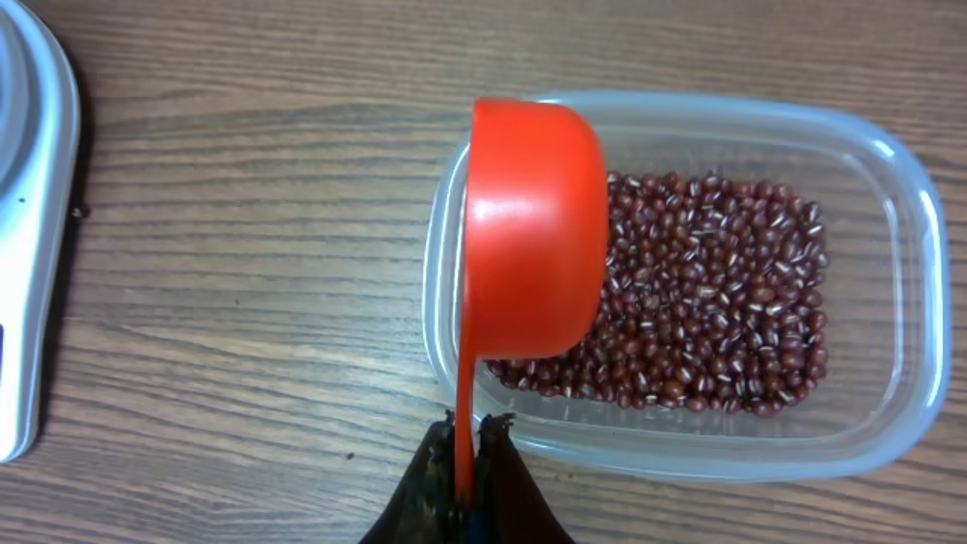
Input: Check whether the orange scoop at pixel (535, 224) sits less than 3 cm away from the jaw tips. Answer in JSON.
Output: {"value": false}
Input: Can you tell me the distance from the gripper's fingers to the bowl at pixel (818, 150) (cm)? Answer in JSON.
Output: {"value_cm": 15.2}
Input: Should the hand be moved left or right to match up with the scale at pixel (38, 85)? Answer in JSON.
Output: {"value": "left"}
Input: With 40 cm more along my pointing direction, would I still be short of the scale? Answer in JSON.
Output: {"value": false}
